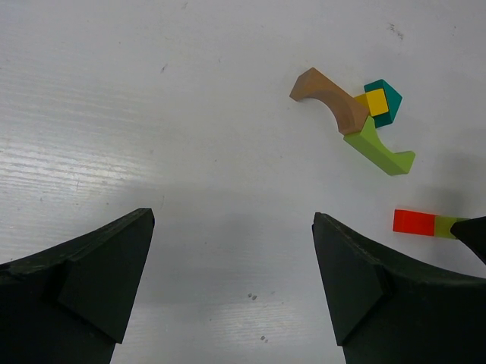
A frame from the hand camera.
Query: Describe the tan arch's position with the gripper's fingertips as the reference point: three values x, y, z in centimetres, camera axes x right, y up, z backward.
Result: 7.0, 10.8, -12.2
